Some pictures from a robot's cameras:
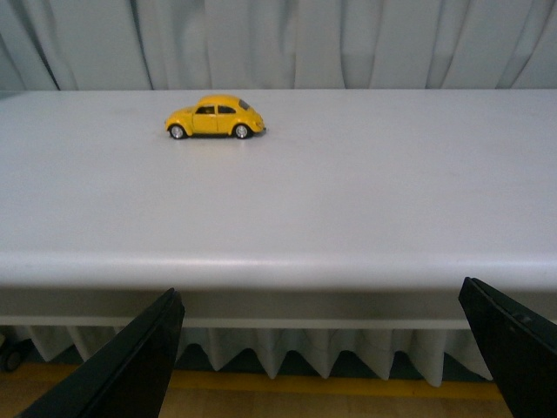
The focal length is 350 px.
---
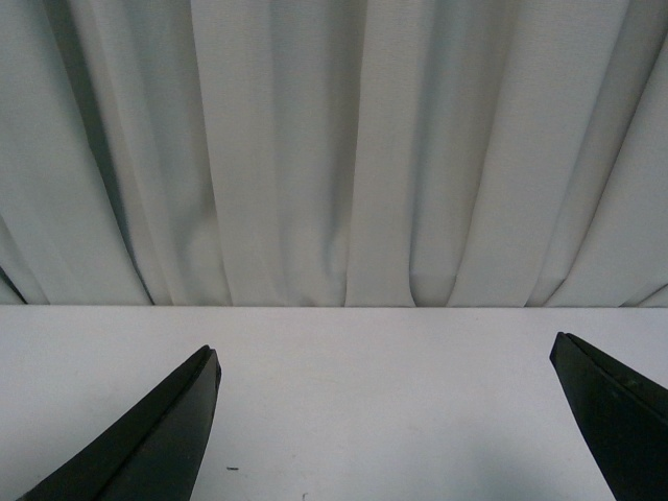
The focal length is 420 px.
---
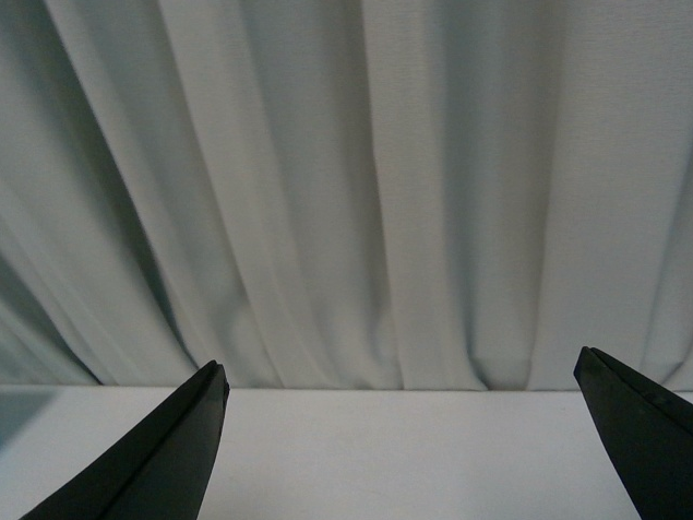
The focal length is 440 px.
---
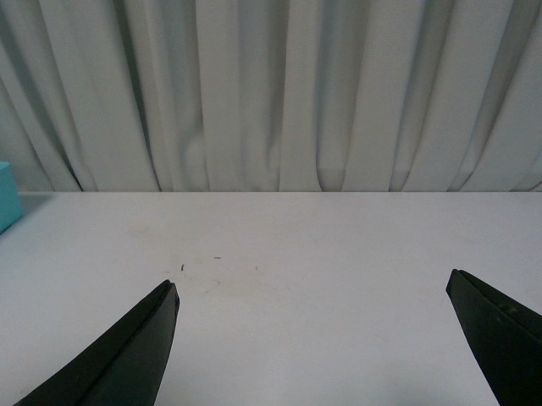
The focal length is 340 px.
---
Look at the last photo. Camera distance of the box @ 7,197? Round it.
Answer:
56 centimetres
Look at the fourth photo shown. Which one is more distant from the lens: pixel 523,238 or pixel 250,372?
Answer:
pixel 523,238
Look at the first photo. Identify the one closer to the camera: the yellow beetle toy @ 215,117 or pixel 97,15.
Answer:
the yellow beetle toy @ 215,117
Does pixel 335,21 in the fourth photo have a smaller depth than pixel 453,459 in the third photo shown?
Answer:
no
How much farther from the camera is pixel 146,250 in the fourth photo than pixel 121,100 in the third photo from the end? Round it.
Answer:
18 centimetres
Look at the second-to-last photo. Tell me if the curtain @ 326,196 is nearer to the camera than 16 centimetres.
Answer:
no
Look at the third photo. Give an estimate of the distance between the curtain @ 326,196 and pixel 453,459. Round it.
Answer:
27 centimetres
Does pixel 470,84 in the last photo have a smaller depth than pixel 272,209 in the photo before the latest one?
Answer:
no
